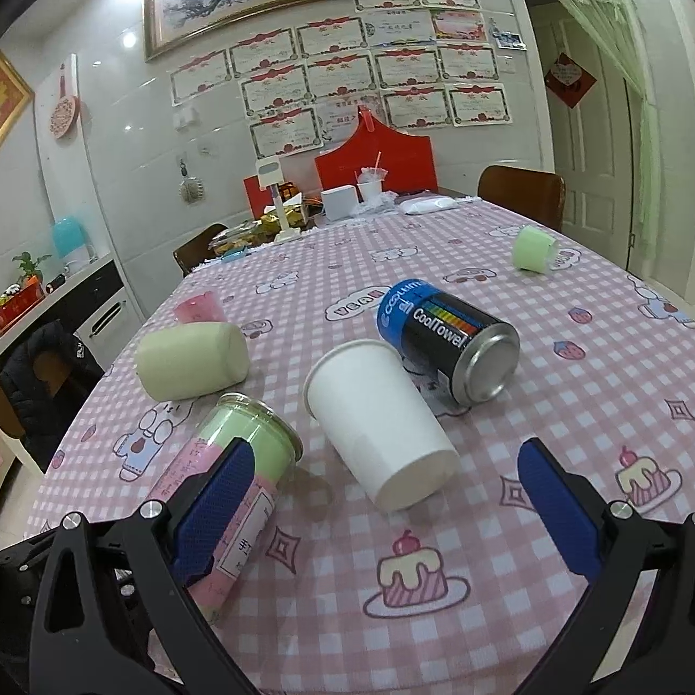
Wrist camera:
To bring the small light green cup near (533, 249) to the white paper cup near (361, 394), should the robot move it toward the left or the right side of the image?
Answer: Left
Tell me if the small light green cup near (533, 249) is up or down from the white paper cup near (361, 394) in this photo.
Answer: Up
Tell me: right or left, which way does the small pink cup near (203, 307) have to move to be centred across the width of the photo?
Answer: Right
